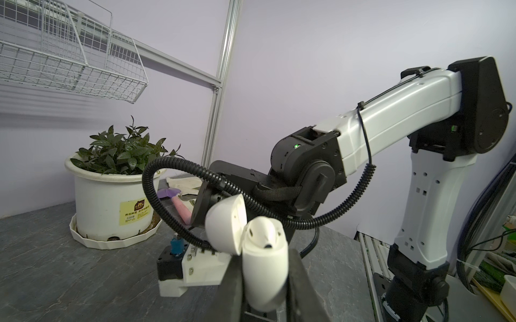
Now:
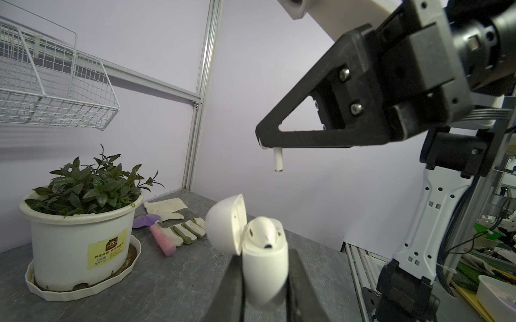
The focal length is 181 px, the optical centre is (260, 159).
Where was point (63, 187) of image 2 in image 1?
[101, 150]
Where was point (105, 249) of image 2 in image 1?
[133, 209]
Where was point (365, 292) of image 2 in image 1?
[376, 278]
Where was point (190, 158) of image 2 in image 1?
[209, 141]
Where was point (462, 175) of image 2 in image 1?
moved
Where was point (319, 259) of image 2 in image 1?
[331, 243]
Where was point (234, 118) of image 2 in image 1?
[252, 102]
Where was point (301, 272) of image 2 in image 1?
on the gripper
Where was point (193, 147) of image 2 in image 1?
[212, 131]
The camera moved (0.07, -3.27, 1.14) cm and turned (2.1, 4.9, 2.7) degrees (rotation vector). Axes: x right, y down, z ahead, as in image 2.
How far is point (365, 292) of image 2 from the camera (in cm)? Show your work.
In image 1: (376, 278)
Lens distortion: small, but non-square pixels can throw off triangulation
Depth by eye: about 46.1 cm
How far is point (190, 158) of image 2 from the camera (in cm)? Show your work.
In image 1: (209, 141)
Lens distortion: small
With the camera's turn undone = (209, 141) rotated by (-2.1, -4.9, -2.7) degrees = (191, 150)
Shift in y = 150 - 158 = -8 px, too small to triangulate
Depth by eye: about 85.3 cm
